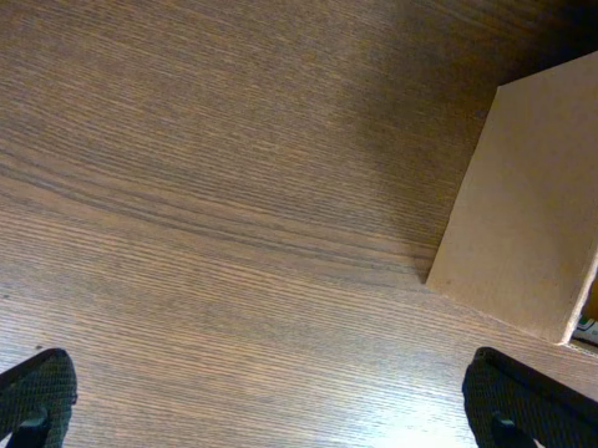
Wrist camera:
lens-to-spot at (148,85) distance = 0.218 m.
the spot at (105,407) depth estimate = 0.226 m.
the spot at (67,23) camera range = 0.207 m.
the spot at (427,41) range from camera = 0.247 m.
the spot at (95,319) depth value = 0.221 m.
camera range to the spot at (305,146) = 0.237 m.
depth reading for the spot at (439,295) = 0.262 m.
